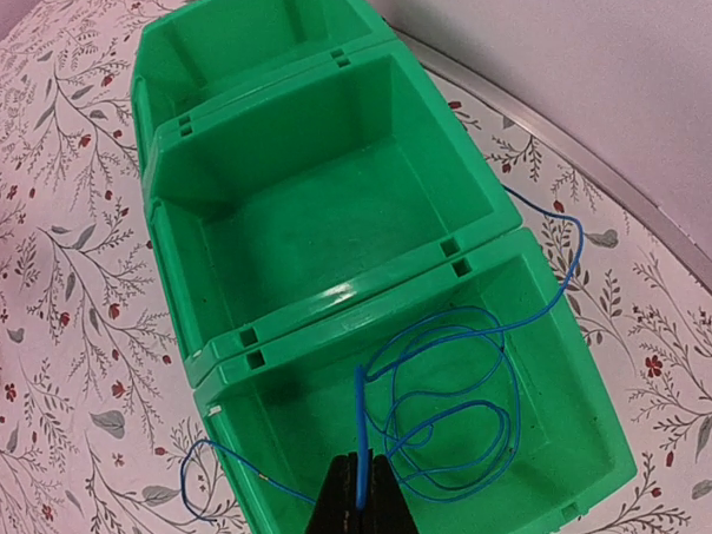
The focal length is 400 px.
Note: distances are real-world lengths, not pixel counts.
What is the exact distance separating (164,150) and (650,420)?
1.072 feet

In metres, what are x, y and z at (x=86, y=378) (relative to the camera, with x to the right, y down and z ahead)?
(-0.194, 0.081, 0.238)

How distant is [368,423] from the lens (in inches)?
8.45

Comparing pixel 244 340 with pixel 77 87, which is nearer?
pixel 244 340

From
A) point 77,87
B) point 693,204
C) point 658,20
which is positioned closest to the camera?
point 658,20

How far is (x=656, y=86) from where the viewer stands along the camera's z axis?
0.18 m

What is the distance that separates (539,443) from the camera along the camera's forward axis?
19.8cm

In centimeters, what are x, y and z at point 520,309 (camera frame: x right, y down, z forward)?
(7.6, 2.0, 17.5)

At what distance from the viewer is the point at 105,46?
1.117 ft

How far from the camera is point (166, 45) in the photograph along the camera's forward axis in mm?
239

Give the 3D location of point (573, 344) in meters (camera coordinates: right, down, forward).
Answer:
(0.087, 0.031, 0.142)

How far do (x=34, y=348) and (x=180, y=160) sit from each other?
0.702 ft

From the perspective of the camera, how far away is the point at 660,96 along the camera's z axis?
18.1cm

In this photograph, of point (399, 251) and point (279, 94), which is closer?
point (279, 94)

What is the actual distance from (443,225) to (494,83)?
0.478ft

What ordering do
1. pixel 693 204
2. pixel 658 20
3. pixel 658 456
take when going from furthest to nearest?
1. pixel 693 204
2. pixel 658 456
3. pixel 658 20

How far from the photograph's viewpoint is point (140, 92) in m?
0.25

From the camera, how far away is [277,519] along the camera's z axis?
6.56 inches

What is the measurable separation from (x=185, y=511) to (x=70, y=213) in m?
0.25

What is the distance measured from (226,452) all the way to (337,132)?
0.19m

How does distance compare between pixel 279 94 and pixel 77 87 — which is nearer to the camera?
pixel 279 94

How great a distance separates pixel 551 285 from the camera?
0.15 m

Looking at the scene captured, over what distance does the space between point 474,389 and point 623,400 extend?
10.1 centimetres
